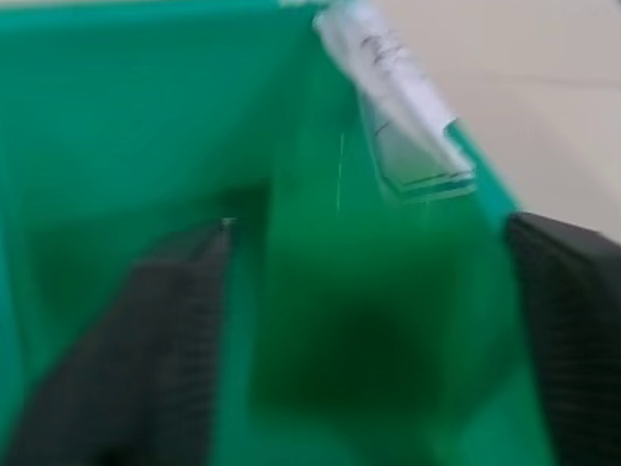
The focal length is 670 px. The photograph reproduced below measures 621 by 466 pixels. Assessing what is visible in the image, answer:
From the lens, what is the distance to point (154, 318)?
0.07 meters

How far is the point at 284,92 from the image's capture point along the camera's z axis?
201 mm

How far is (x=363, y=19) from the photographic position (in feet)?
0.60

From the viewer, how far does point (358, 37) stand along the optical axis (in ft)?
0.59

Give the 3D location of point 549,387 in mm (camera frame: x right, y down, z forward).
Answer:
(31, 20, 85)

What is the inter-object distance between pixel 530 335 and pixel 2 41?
141 mm

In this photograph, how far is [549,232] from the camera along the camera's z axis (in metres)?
0.09

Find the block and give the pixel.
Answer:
[353, 336]

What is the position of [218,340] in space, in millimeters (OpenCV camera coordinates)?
(-12, 14, 91)

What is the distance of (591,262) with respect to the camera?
0.07m

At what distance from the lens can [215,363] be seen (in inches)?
3.42

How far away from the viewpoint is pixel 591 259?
0.07 m
